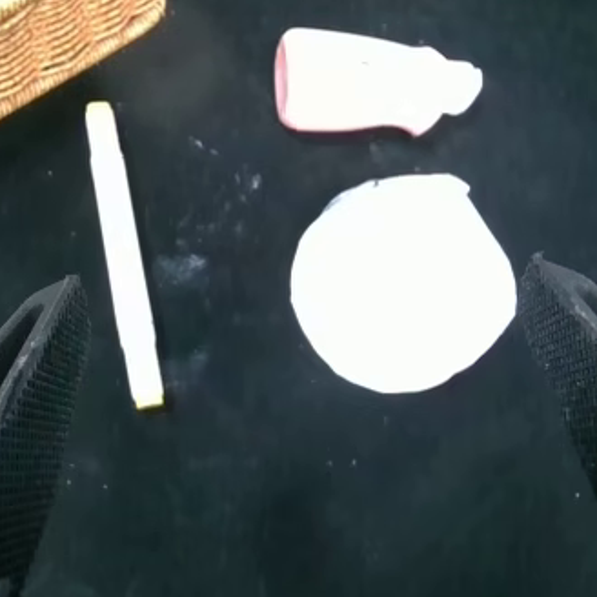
Q: Check whether the width of the pink bottle near (359,82) is under 3 cm.
A) Yes B) No
A: B) No
Q: What depth does the camera see the pink bottle near (359,82) at?
A) 30.8 cm B) 15.7 cm
A: A) 30.8 cm
